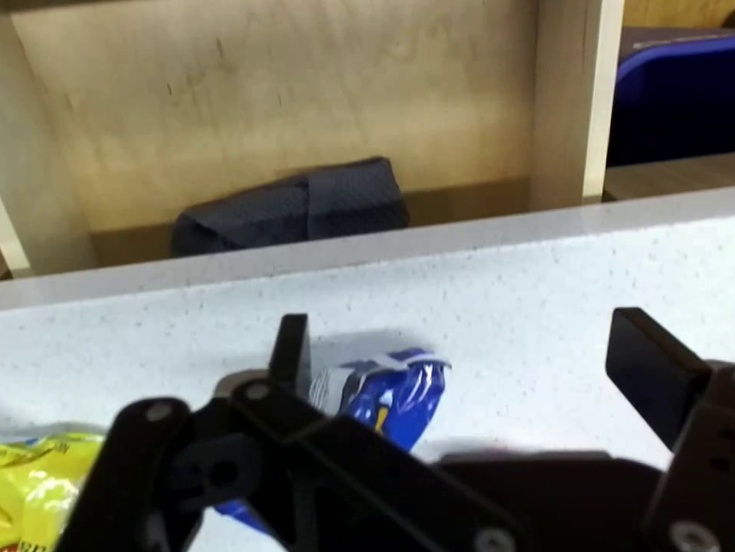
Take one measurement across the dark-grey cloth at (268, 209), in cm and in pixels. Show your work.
Physical span ≈ 16.4 cm
Edges: (175, 222), (400, 191)
Apparent span = sqrt((400 - 175)^2 + (222 - 191)^2) = 227 px
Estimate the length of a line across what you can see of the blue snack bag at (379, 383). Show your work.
Physical span ≈ 5.8 cm
Edges: (339, 365), (435, 409)
Apparent span = sqrt((435 - 339)^2 + (409 - 365)^2) = 106 px
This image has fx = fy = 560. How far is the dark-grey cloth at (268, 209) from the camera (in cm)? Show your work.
Depth = focal length * physical span / apparent span = 560 * 16.4 / 227 = 40.5 cm
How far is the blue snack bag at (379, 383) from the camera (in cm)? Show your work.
Depth = focal length * physical span / apparent span = 560 * 5.8 / 106 = 30.6 cm
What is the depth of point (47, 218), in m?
0.37
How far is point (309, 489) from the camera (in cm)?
9.6
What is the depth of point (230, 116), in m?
0.40
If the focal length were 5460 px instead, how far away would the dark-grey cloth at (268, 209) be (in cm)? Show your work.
Depth = focal length * physical span / apparent span = 5460 * 16.4 / 227 = 394.5 cm
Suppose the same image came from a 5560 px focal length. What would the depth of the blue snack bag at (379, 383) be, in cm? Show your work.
Depth = focal length * physical span / apparent span = 5560 * 5.8 / 106 = 304.2 cm
